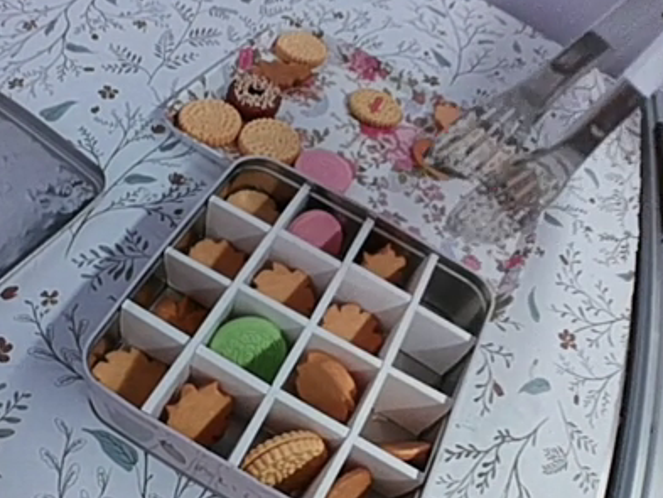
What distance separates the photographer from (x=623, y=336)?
17.29 inches

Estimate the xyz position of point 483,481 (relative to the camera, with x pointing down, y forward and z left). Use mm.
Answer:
(142, 331, -98)

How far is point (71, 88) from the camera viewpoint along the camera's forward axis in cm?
42.4

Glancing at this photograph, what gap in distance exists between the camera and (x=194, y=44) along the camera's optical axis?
0.496 meters

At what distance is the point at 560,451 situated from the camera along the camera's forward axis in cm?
35.9

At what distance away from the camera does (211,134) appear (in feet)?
1.360

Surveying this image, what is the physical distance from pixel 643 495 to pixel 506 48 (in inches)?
20.41

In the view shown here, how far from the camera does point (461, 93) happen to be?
566mm

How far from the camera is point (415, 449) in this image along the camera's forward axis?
290 millimetres

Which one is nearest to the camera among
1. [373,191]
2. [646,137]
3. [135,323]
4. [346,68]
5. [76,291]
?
[135,323]

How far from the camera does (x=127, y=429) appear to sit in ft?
0.890

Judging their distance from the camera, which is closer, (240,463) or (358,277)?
(240,463)

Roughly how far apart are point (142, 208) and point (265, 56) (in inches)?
8.30

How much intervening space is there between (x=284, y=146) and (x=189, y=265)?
6.25 inches

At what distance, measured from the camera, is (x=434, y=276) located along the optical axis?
36.6 centimetres

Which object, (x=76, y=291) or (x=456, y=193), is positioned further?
(x=456, y=193)

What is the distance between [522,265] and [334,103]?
0.208m

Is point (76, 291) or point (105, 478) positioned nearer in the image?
point (105, 478)

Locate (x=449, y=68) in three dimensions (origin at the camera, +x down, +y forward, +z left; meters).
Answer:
(-0.192, 0.590, -0.129)

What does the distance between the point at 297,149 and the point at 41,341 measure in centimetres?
23.2

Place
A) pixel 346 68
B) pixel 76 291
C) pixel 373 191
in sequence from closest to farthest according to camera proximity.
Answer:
pixel 76 291 → pixel 373 191 → pixel 346 68

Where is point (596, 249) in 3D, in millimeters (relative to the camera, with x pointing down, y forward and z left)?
(-3, 492, -243)

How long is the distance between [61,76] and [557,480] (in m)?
0.488
